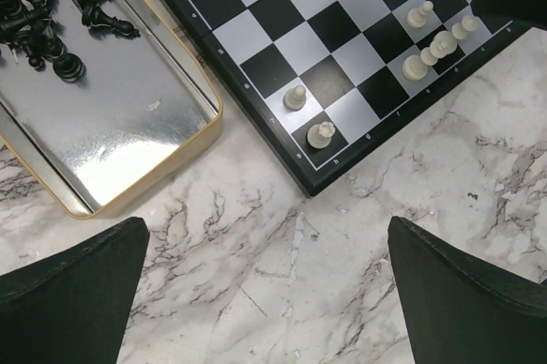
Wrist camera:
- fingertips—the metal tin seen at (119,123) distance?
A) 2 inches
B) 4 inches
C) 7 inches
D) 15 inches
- C
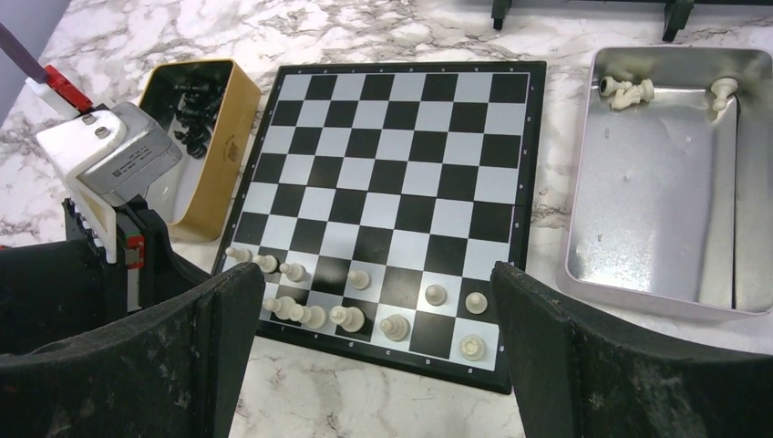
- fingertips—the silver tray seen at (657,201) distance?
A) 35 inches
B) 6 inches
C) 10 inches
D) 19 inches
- C
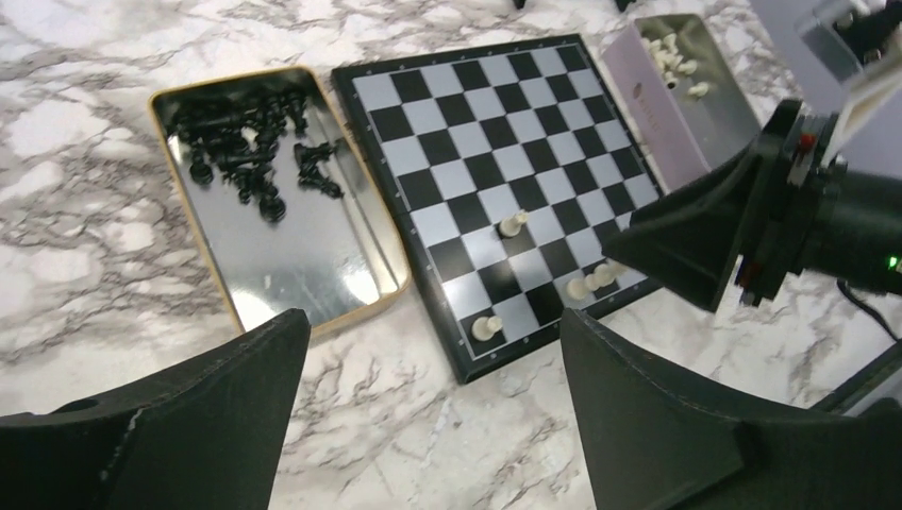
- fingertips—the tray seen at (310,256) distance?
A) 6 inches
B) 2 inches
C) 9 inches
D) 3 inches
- C
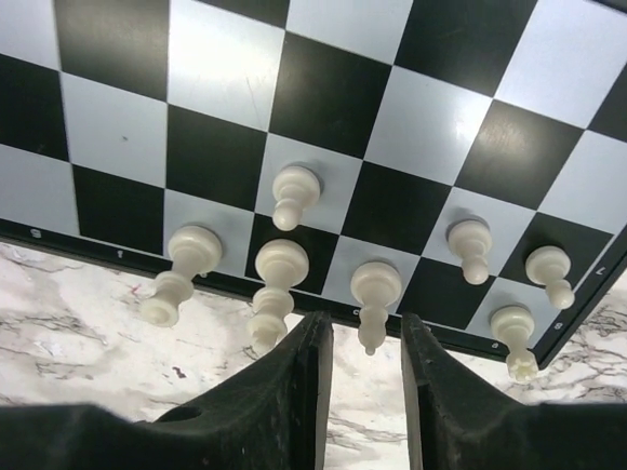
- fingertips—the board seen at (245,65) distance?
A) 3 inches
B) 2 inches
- A
